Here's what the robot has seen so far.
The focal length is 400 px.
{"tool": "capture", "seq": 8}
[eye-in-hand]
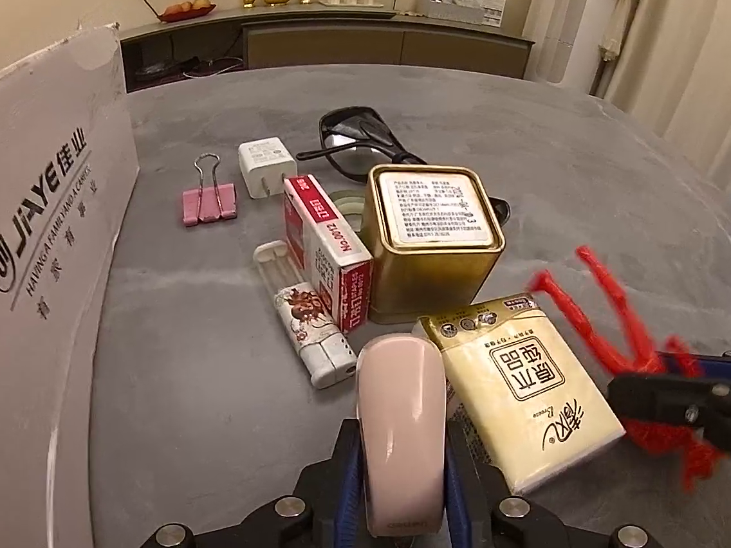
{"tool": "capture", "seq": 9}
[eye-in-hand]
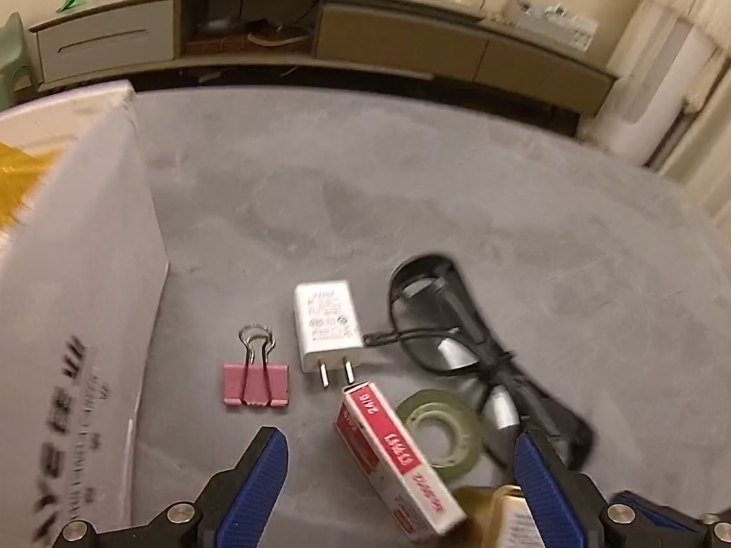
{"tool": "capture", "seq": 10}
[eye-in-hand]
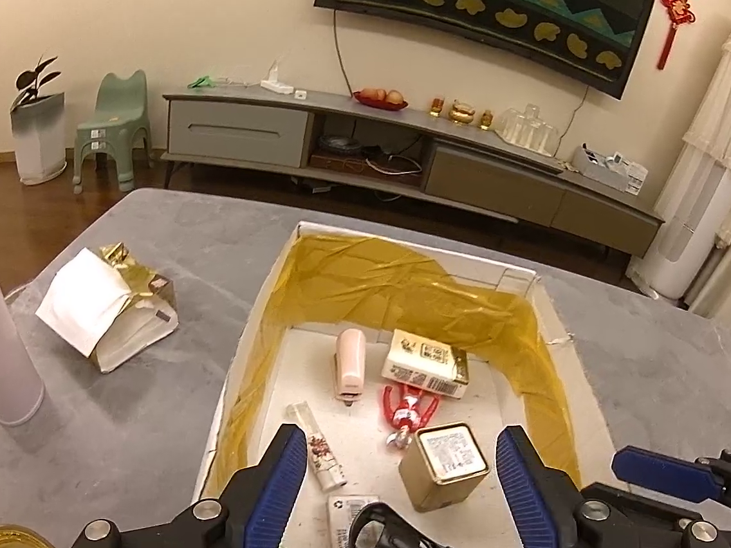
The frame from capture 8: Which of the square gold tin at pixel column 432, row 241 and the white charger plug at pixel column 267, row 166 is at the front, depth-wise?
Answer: square gold tin
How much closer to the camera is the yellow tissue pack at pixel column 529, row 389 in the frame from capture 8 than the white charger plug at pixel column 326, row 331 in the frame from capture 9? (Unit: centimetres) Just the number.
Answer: 6.1
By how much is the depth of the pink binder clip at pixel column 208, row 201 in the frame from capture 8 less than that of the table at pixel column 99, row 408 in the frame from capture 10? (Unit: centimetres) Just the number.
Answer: 6.3
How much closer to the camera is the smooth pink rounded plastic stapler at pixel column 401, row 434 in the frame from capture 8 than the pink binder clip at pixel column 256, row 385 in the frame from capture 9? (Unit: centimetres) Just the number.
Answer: 8.1
